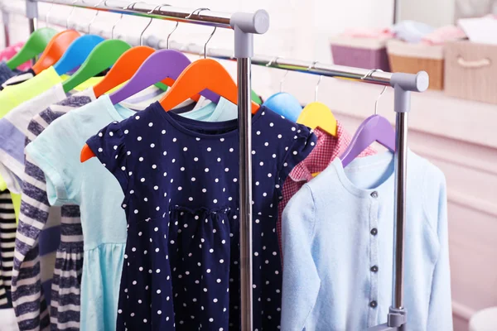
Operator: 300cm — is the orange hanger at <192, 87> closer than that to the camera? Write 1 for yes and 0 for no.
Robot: 1
